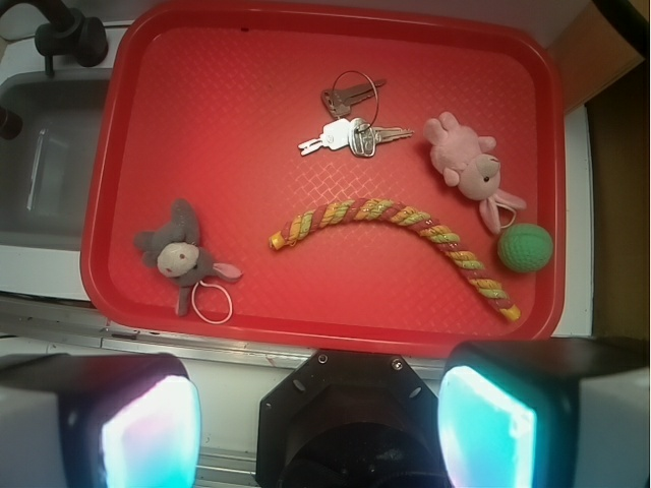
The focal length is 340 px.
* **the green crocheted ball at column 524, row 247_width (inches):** 1.6
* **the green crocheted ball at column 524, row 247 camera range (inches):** 10.1
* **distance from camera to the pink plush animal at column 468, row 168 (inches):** 10.7
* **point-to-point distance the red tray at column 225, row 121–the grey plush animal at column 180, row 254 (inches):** 5.0
